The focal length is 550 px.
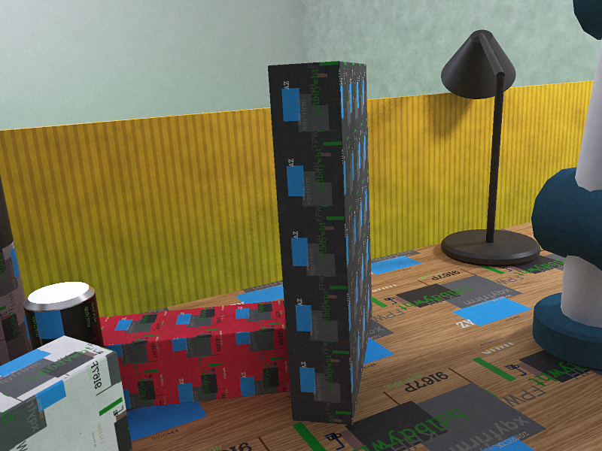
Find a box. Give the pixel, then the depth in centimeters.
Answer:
[200,353], 50.0 centimeters

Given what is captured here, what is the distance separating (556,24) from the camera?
2373 millimetres

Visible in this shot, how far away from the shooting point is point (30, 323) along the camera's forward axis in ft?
1.377

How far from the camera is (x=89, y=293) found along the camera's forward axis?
435 mm

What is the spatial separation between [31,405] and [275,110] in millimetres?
263

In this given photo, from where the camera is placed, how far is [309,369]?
0.459m

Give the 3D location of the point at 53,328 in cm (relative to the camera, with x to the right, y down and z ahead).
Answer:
(-18.9, 7.8, 41.5)

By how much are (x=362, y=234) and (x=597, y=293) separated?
234mm

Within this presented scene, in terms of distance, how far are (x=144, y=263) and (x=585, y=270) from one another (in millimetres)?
645

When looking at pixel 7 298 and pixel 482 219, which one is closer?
pixel 7 298

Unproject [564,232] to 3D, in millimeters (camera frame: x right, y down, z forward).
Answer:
(258, 7, 534)

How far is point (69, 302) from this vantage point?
418 mm

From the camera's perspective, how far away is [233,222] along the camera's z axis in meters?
0.950

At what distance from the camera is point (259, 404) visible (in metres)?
0.502

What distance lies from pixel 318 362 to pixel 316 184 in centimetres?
15.1

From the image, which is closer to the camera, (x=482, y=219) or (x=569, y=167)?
(x=482, y=219)

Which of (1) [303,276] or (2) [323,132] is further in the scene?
(1) [303,276]

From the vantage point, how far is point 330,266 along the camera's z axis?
0.430 m
